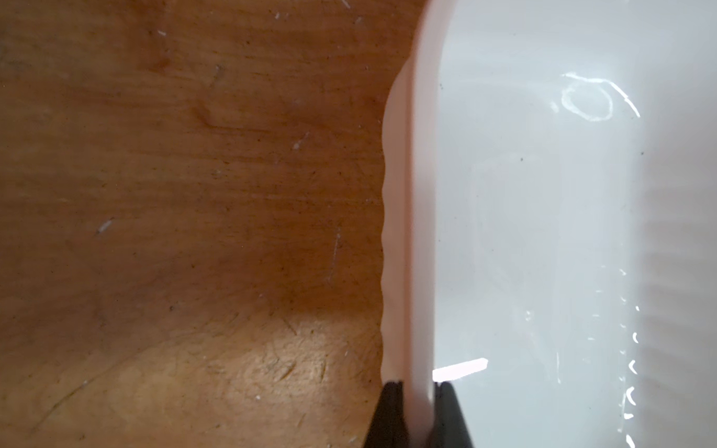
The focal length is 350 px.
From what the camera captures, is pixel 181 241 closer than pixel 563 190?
Yes

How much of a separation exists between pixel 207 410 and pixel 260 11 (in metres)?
0.14

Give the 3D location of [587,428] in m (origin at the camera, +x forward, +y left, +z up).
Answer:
(0.167, -0.116, -0.096)

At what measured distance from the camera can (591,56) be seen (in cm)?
14.0

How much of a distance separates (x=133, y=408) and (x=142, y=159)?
0.08m

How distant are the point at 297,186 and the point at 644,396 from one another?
197 mm

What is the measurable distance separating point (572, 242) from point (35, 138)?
0.672 feet

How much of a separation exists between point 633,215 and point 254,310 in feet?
0.59

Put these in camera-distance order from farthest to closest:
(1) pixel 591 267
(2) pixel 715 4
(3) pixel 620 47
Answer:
(1) pixel 591 267, (3) pixel 620 47, (2) pixel 715 4

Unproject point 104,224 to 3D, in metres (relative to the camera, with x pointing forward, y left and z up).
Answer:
(0.128, 0.079, 0.001)

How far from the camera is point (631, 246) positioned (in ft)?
0.53

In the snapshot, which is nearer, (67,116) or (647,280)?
(67,116)

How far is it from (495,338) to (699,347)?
0.316 feet

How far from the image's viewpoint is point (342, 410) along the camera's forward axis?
153mm

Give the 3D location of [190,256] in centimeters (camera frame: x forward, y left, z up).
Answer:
(13.4, 5.6, -1.0)

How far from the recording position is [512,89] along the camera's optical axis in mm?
143

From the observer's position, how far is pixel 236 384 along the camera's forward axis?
14.3cm

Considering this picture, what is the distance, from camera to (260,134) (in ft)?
0.44

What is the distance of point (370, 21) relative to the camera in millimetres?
135

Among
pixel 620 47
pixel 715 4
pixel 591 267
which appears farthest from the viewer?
pixel 591 267

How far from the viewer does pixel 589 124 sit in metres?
0.15

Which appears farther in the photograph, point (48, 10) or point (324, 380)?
point (324, 380)

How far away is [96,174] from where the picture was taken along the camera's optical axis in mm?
125
